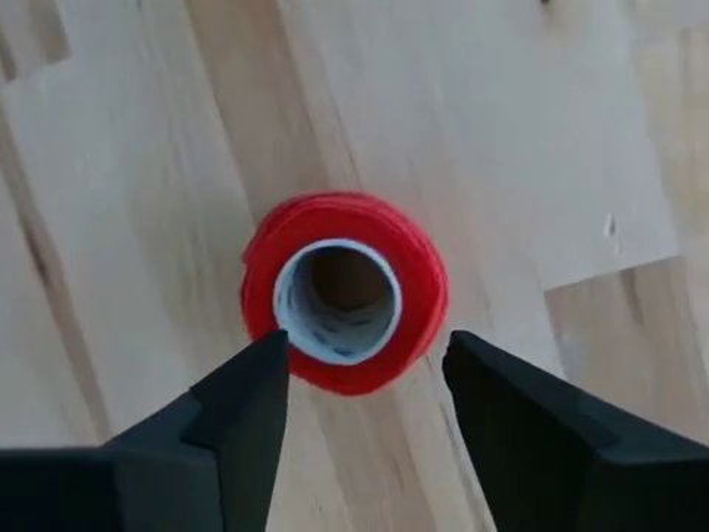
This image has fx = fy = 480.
Q1. Quick one: point 302,213 nearer the lens than the bandage at 346,291? Write 1 for yes and 0 for no.
A1. 1

Q2. Estimate how far from the lens point 377,42 is. Answer in millimeters. Reply in plain English.
A2. Looks like 155 mm.

Q3. Tell me the distance from the camera to point 517,337. Answer in millimeters. Reply in plain English.
A3. 165 mm, roughly.

Q4. Distance of point 6,124 from the lens? Answer in millimeters. Reply in plain English.
A4. Approximately 166 mm.

Q5. Given 300 mm, is point 110,108 nearer the camera than that? Write 1 for yes and 0 for no.
A5. 1

Q6. how far away is point 485,138 from the camera in this shot
Answer in millimeters. Reply in plain English.
A6. Close to 158 mm.

Q7. Please tell me the depth of point 398,185 as seen from the camera. Answer in millimeters. Reply in plain English.
A7. 161 mm.

Q8. Between the bandage at 346,291 and point 398,185, what's the distance? Answer in millimeters. Reply in plain English.
A8. ~40 mm

